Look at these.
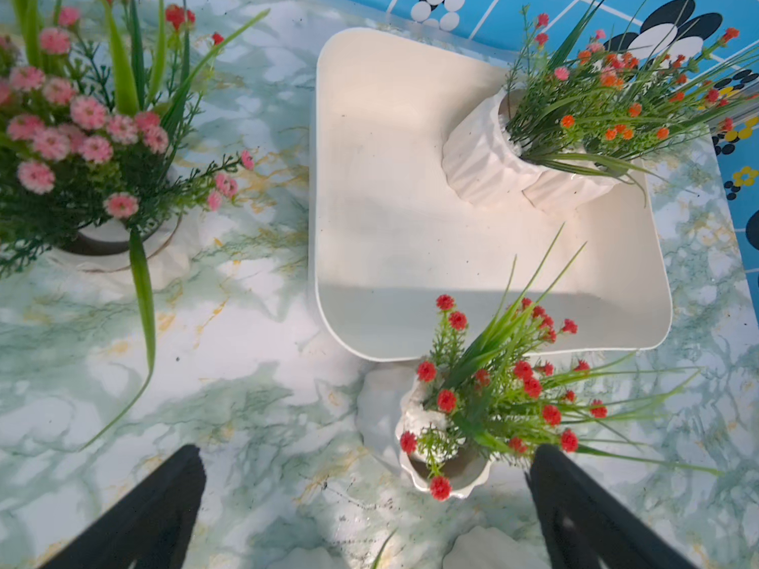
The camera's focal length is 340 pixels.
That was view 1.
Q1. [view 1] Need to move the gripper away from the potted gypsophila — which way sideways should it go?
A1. right

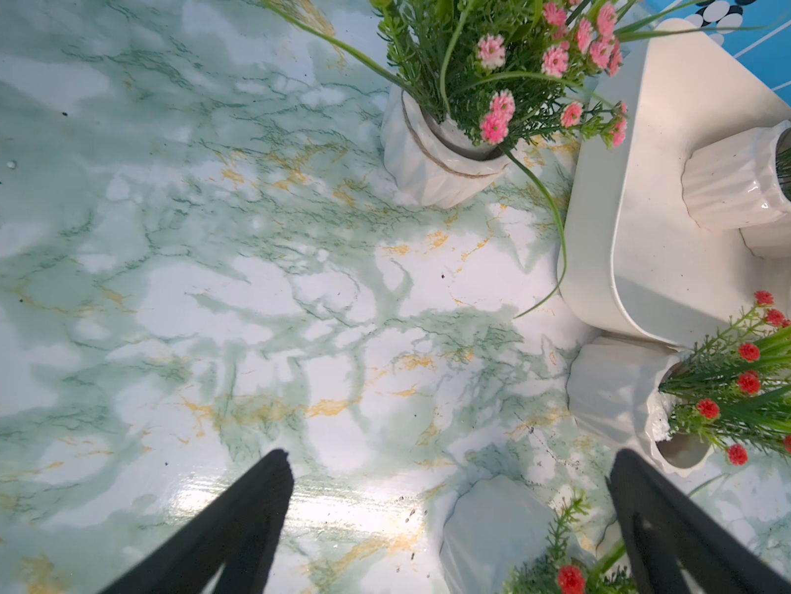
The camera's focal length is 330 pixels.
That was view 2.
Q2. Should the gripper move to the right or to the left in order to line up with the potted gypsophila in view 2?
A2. right

